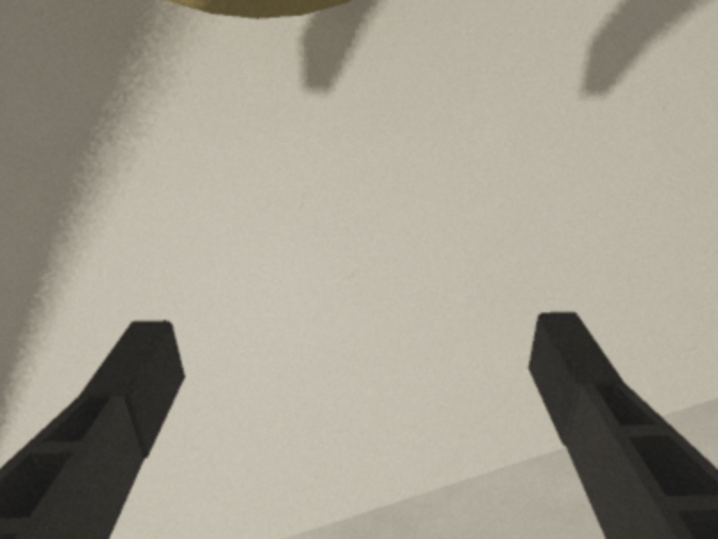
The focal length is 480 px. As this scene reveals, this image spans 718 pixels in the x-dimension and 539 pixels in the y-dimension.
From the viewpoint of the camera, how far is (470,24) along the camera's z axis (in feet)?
0.49

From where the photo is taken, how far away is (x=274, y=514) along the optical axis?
265 mm

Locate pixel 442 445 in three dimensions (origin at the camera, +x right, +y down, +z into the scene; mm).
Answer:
(41, 86, 237)

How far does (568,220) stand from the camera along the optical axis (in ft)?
0.59

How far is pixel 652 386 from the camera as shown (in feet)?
0.71

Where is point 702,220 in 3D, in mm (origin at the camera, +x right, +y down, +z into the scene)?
(132, -19, 177)

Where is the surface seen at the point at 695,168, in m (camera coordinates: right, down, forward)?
(0.123, -0.037, 0.168)

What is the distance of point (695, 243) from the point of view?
182 mm

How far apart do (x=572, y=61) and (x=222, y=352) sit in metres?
0.18

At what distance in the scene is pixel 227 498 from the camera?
25.9 centimetres

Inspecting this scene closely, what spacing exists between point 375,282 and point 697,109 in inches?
5.14

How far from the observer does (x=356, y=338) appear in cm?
20.8

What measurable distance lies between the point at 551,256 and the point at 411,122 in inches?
3.04

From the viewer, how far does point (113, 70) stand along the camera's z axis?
15.9 centimetres

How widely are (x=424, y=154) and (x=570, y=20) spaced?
0.06m

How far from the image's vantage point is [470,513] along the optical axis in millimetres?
262
